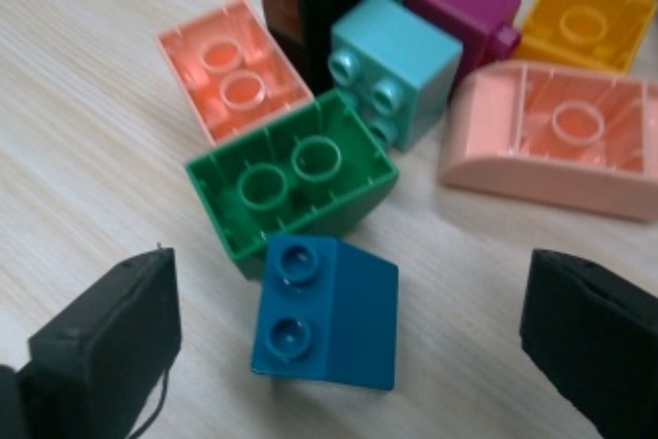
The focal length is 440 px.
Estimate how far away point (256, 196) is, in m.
0.117
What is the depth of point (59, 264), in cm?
13.6
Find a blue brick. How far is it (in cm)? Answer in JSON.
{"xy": [326, 317], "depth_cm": 9.5}
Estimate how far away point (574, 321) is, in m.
0.077
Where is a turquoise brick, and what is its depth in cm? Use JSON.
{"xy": [395, 55], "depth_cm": 11.6}
